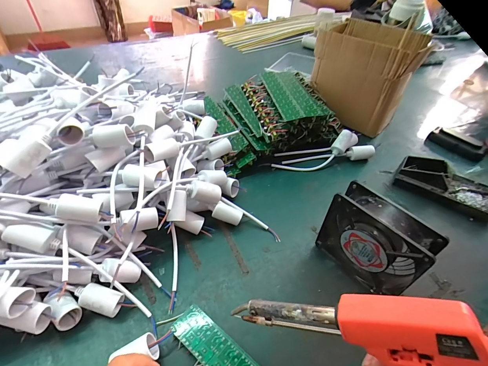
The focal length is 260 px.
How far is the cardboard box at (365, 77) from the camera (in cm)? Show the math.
Edge pixels: (410, 28), (351, 129)
Actual span: about 26.7 cm
Span in the image = sqrt((410 - 351)^2 + (129 - 28)^2) = 117 px
Depth = focal length * actual span / span in the image = 260 * 26.7 / 117 = 59.3 cm
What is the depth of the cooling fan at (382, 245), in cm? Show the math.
Edge pixels: (332, 199), (431, 267)
Actual span: about 15.6 cm
Span in the image = sqrt((431 - 332)^2 + (267 - 199)^2) = 120 px
Depth = focal length * actual span / span in the image = 260 * 15.6 / 120 = 33.8 cm
